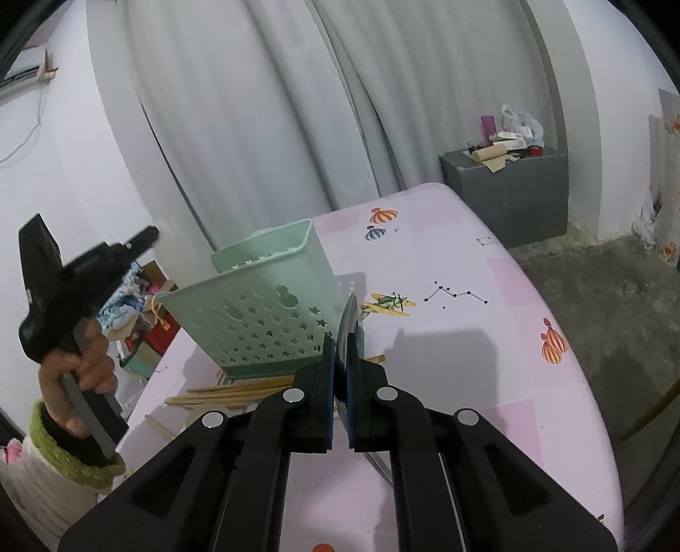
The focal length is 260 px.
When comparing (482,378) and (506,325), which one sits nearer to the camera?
(482,378)

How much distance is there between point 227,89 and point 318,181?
0.598 metres

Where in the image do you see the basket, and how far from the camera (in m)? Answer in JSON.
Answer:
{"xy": [264, 314], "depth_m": 0.221}

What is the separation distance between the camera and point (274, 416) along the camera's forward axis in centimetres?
6.8

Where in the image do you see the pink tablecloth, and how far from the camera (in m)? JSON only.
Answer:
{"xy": [468, 361], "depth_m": 0.204}

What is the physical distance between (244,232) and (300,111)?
63.6cm

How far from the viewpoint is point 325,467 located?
0.172 meters

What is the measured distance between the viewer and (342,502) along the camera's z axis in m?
0.142

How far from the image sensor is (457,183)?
901 millimetres

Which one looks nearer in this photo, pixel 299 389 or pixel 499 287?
pixel 299 389

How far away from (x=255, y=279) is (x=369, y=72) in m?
0.981

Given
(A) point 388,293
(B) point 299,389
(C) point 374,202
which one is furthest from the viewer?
(C) point 374,202

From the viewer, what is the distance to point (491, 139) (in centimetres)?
86.9

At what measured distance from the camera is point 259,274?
0.636 feet

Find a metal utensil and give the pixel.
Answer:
[351, 316]

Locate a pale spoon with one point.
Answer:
[193,416]

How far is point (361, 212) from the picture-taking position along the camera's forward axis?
57.2 centimetres

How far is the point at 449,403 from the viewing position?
0.181 metres

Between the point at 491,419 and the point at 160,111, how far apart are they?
160.8cm

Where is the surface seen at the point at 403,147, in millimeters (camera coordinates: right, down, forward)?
(263, -534, 923)

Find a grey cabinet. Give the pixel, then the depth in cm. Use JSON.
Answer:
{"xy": [506, 195], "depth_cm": 81.7}

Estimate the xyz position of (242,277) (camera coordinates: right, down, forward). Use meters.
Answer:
(-0.075, -0.002, 0.197)
